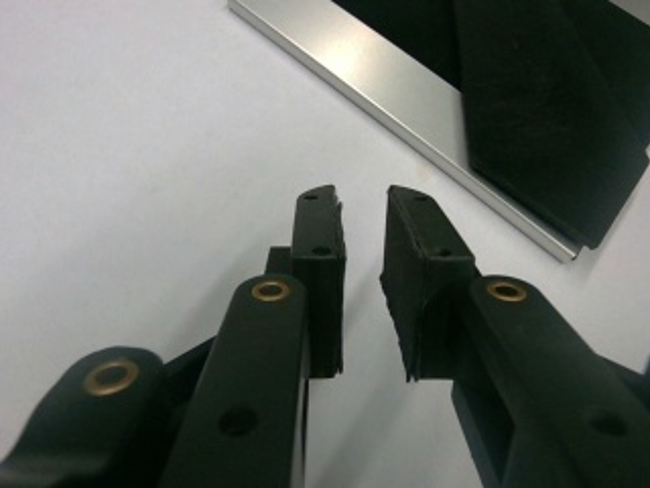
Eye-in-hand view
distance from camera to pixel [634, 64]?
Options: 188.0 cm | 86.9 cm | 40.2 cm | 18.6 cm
18.6 cm
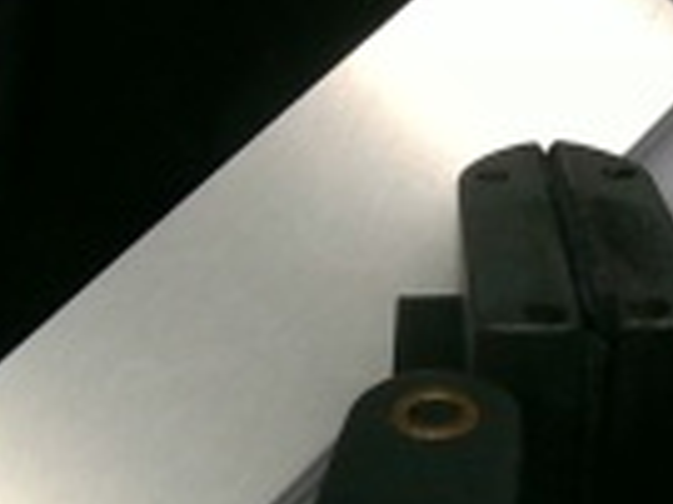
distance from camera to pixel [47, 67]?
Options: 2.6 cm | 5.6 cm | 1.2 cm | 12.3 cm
12.3 cm
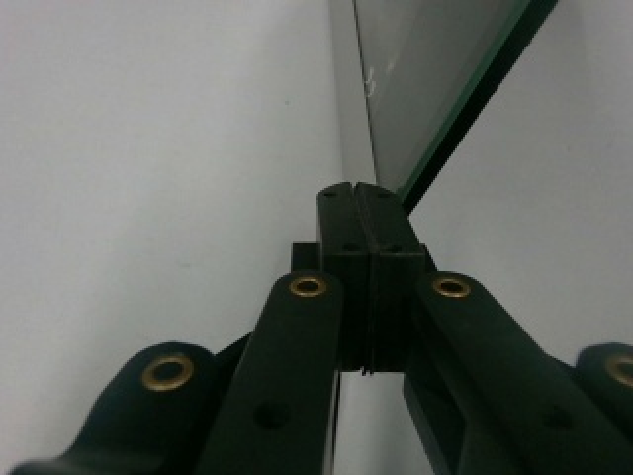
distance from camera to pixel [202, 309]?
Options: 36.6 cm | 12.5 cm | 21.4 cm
12.5 cm
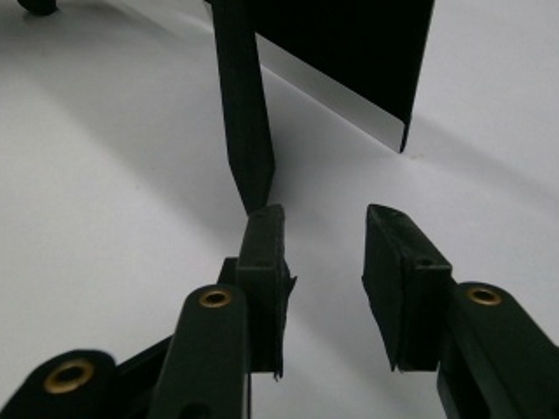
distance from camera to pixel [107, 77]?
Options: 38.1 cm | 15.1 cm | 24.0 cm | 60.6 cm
24.0 cm
